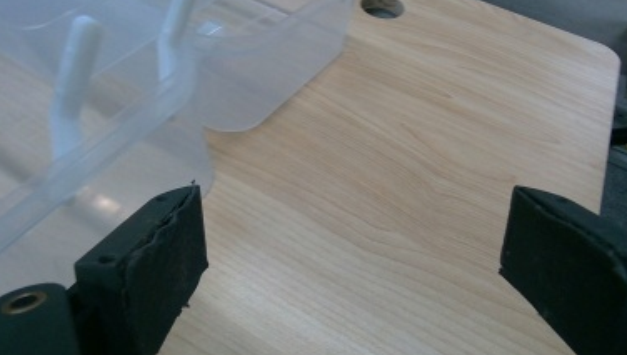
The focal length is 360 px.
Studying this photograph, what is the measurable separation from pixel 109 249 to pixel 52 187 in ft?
0.324

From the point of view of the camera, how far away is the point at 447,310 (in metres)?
0.220

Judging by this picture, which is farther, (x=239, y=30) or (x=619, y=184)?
(x=619, y=184)

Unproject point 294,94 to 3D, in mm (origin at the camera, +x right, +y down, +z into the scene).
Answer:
(-16, -72, 314)

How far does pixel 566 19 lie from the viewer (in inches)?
62.06

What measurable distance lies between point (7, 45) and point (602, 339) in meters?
0.440

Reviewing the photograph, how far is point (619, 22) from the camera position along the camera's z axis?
158.7cm

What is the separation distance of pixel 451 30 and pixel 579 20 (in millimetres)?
1664

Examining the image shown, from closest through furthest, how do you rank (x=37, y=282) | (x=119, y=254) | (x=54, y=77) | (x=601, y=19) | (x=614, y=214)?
(x=119, y=254), (x=37, y=282), (x=54, y=77), (x=614, y=214), (x=601, y=19)

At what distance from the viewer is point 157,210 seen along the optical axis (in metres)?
0.081

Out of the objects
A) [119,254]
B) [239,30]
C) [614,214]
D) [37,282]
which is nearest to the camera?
[119,254]

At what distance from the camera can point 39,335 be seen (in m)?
0.053

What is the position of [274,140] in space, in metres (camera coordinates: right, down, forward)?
(-0.031, -0.029, 0.287)

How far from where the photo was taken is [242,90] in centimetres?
24.9

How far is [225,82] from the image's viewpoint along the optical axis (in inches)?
9.09

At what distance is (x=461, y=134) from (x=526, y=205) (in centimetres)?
24.0

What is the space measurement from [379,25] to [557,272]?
361 mm

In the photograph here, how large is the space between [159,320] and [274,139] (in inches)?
8.79

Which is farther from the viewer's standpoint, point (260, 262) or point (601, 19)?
point (601, 19)

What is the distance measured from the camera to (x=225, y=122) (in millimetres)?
259

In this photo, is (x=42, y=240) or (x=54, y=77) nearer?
(x=42, y=240)

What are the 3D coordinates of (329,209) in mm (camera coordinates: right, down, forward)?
(11, 22, 255)

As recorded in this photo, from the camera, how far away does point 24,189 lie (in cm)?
13.5
